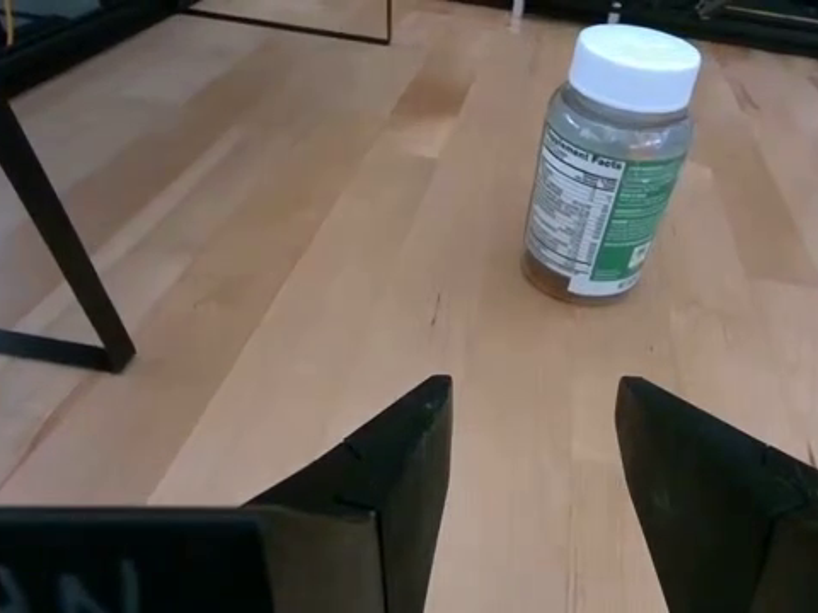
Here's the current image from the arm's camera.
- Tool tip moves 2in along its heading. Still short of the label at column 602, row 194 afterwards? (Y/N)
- Y
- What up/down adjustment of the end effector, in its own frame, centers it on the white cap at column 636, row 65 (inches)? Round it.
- up by 3in
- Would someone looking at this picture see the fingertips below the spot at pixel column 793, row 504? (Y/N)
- N
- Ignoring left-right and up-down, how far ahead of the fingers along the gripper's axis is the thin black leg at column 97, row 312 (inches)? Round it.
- about 3in
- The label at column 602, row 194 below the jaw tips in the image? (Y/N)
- N
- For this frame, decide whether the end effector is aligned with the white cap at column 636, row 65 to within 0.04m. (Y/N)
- N
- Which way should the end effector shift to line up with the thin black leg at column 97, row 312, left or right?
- left
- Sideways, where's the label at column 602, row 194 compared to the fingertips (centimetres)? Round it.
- right by 4cm
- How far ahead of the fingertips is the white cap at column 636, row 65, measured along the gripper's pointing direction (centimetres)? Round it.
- about 12cm
